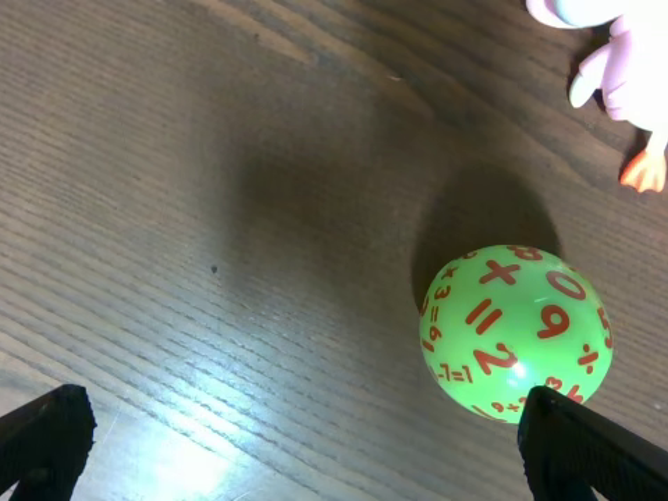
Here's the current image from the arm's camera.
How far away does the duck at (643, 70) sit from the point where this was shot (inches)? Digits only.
7.4
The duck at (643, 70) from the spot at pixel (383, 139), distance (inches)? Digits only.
4.1
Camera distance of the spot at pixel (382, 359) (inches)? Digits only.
8.2
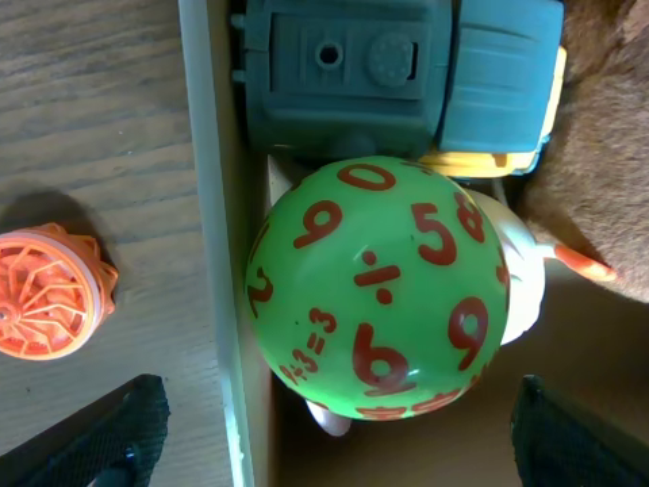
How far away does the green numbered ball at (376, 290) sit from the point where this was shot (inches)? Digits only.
3.6
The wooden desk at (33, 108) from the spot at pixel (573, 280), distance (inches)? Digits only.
9.3
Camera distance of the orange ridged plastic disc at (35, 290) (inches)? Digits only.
6.5
